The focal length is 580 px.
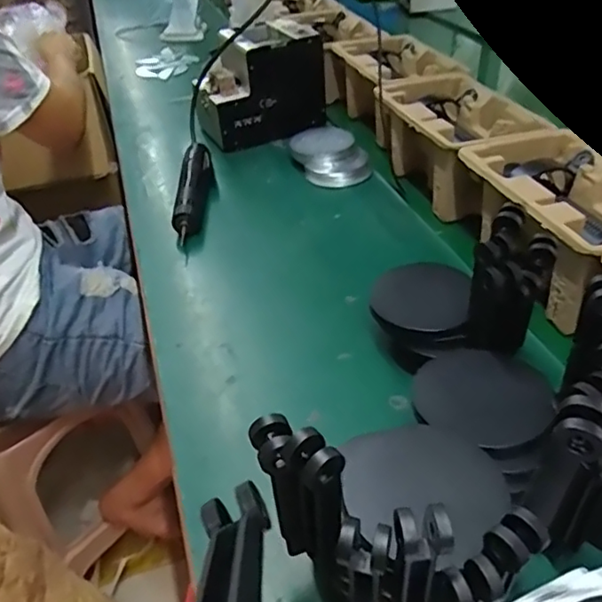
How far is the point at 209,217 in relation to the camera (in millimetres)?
731

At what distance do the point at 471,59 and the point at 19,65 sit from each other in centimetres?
122.1

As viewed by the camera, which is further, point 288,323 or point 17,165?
point 17,165

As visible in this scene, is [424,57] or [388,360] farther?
[424,57]

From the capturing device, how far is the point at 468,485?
37.1cm

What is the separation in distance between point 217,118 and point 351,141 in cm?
20.4

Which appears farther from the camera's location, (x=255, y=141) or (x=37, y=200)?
(x=37, y=200)

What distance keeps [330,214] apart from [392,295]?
0.828ft

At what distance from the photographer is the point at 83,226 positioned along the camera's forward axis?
104.6cm

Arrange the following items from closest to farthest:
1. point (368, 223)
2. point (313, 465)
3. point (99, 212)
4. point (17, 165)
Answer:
point (313, 465)
point (368, 223)
point (17, 165)
point (99, 212)

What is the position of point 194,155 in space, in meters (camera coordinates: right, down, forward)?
(-0.151, -0.207, 0.824)

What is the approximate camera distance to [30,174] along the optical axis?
3.293 feet

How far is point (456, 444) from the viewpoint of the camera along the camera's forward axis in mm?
388

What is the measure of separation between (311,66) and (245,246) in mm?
347

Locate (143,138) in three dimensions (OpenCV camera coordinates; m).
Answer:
(-0.259, -0.267, 0.948)

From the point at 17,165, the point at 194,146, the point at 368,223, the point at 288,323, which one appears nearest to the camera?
the point at 288,323

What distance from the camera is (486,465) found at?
380 mm

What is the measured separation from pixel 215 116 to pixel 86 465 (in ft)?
2.792

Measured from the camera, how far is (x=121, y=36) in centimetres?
144.8

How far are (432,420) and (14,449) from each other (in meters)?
0.738

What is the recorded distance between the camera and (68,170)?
1051mm

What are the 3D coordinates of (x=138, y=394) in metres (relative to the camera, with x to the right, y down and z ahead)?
(-0.245, 0.142, 0.874)

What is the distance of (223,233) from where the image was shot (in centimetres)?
70.8
